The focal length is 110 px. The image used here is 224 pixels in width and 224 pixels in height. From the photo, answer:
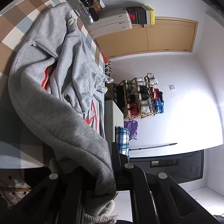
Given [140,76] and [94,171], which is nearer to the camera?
[94,171]

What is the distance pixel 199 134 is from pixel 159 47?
6.216 feet

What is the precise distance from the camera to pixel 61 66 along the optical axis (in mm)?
227

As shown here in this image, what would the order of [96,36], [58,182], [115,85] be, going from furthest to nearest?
[115,85], [96,36], [58,182]

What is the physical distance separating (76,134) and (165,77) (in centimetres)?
213.1

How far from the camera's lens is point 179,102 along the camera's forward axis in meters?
1.56

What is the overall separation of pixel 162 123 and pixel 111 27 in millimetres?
1567

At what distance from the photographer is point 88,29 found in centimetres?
111.1

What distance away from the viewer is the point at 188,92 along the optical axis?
1.56 m

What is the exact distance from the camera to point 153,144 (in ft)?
4.82

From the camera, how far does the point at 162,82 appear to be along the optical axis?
179.2cm

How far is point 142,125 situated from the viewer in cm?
162.6

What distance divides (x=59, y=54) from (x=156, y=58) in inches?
93.64

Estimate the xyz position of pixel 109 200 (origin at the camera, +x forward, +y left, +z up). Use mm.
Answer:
(64, 1, -68)

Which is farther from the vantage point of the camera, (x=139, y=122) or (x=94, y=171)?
(x=139, y=122)

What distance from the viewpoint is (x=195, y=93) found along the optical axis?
59.06 inches

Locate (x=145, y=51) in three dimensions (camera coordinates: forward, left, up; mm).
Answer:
(2067, -746, 1355)

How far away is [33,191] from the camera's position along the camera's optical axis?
0.04 m

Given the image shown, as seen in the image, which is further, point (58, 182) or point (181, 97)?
point (181, 97)

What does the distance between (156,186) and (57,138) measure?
9.1cm

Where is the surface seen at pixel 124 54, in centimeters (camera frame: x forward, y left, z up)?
(218.7, -29.9, 129.0)

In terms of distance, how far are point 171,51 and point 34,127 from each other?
2.76 meters

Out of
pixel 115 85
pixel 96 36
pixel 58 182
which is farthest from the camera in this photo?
pixel 115 85
